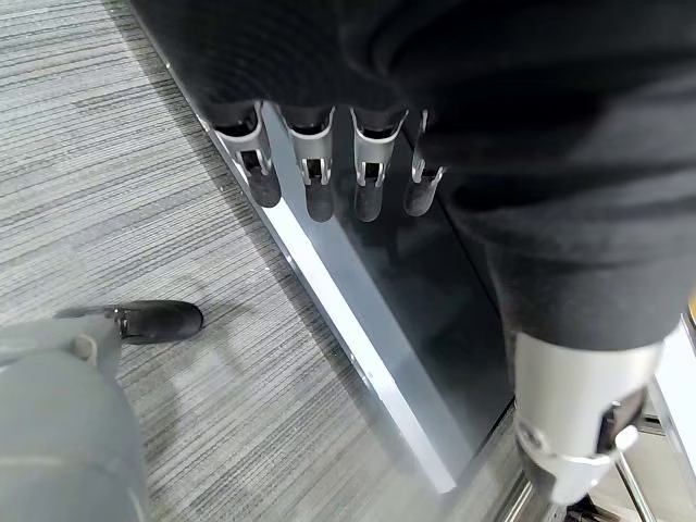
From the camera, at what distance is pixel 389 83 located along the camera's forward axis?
0.204 ft

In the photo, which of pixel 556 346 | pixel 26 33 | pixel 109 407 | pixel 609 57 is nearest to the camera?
pixel 609 57

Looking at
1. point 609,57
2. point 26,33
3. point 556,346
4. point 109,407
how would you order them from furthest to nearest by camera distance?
point 26,33
point 109,407
point 556,346
point 609,57

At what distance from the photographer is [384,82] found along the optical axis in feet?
0.21

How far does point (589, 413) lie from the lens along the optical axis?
0.224ft

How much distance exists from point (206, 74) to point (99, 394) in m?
0.15

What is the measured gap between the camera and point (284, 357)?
22.32 inches

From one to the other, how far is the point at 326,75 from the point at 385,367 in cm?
45.5

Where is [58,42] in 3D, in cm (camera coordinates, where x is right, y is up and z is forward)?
(-41.8, 33.5, 47.1)

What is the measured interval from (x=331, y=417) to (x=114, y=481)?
512 millimetres

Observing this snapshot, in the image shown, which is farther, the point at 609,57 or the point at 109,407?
the point at 109,407

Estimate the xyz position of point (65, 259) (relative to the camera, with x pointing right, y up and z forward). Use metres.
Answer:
(-0.386, 0.029, 0.454)

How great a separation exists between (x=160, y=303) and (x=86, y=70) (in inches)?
13.85

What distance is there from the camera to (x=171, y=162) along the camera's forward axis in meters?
0.52

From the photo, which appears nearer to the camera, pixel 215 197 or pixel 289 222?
pixel 289 222

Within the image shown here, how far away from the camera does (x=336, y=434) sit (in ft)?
1.94

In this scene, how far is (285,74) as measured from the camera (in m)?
0.07

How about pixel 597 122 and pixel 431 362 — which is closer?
pixel 597 122

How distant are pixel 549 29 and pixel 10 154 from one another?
2.071 ft

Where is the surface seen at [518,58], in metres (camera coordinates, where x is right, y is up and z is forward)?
(0.022, 0.030, 0.045)

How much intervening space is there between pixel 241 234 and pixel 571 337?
550mm

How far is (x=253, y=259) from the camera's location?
0.56 metres

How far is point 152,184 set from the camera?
507mm
